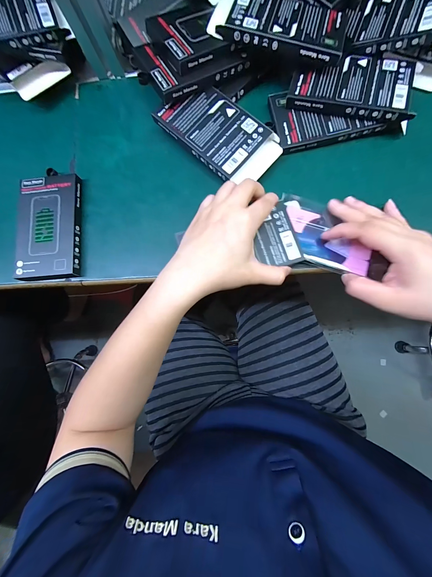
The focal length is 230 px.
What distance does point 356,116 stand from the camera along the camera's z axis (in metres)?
0.264

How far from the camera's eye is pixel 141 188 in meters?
0.301

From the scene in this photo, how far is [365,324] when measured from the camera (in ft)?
2.905

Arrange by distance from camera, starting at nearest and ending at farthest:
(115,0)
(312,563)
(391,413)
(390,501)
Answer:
(312,563) → (390,501) → (115,0) → (391,413)

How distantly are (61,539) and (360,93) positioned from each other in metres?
0.504

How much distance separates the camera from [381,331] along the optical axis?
85.9cm

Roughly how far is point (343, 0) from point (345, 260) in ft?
1.038

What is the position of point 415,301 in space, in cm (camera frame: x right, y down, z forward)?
(18.0, 1.2, 20.3)

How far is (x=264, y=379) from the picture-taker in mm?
418

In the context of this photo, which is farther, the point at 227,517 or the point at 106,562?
the point at 227,517

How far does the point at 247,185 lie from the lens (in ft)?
0.775

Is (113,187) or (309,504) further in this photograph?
(113,187)

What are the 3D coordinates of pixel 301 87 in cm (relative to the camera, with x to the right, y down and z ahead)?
(10.2, -24.0, 26.9)

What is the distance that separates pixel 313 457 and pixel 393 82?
1.368 ft

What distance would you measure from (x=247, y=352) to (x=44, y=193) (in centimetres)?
41.9

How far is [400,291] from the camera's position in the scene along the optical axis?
208mm

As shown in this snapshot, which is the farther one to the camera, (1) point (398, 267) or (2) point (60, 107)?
(2) point (60, 107)

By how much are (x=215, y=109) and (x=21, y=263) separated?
0.306 meters

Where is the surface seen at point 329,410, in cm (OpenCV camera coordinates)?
(19.0, 20.4, 37.6)

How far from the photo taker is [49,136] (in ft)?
1.032

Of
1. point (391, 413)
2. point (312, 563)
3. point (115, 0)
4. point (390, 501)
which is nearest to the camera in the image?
point (312, 563)

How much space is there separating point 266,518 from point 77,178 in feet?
1.366

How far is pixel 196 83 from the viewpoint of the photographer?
270mm
